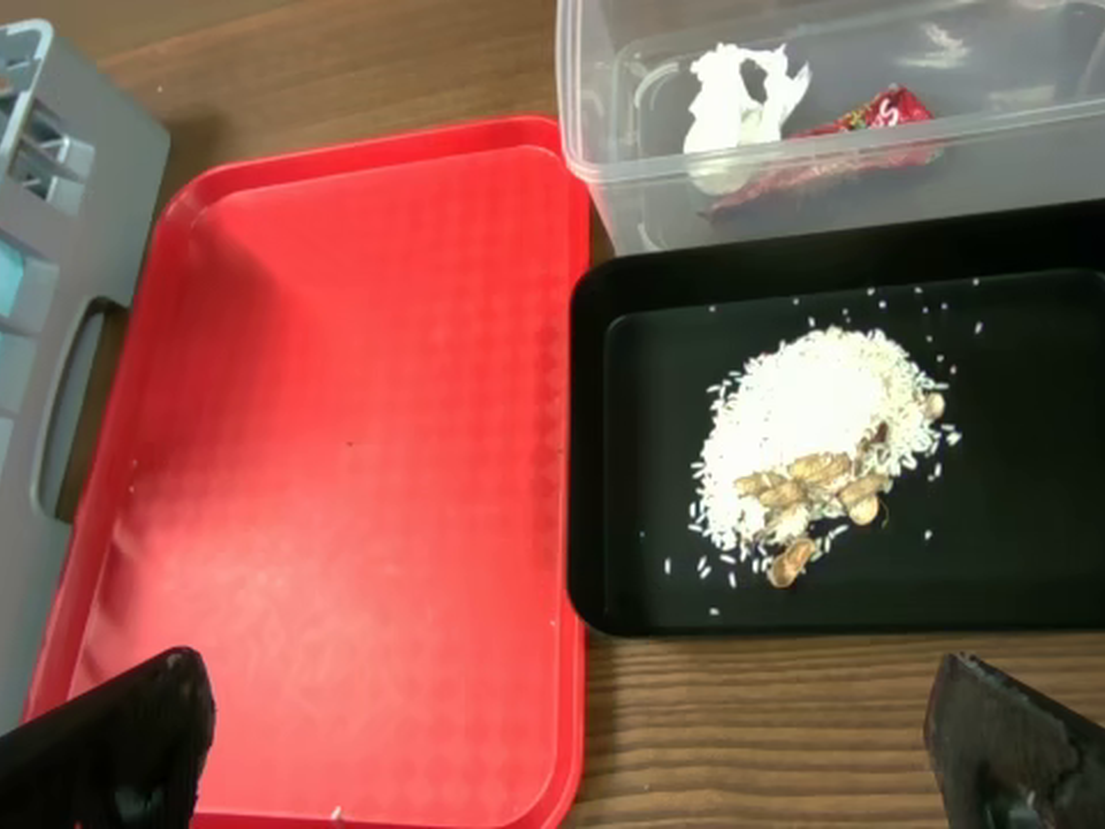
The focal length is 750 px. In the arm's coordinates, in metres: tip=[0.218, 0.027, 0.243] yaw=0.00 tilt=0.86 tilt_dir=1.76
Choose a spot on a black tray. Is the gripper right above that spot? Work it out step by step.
Black tray: pixel (1099, 516)
Spot straight below the gripper: (692, 723)
Offset right in the image ≈ 0.176 m
Offset up in the image ≈ 0.080 m
Image right, in the arm's axes = (cos(yaw), sin(yaw)) = (cos(0.00), sin(0.00)) = (1.000, 0.000)
Image up, in the arm's axes = (-sin(yaw), cos(yaw)) = (0.000, 1.000)
Move = offset right × image right + offset up × image up = 0.176 × (1.000, 0.000) + 0.080 × (0.000, 1.000) = (0.176, 0.080) m
Target = tip + move = (0.218, 0.027) + (0.176, 0.080) = (0.394, 0.107) m
Distance to move = √(0.176² + 0.080²) = 0.193 m
Lined up (within 0.02 m)? 0.193 ≥ 0.02, so no
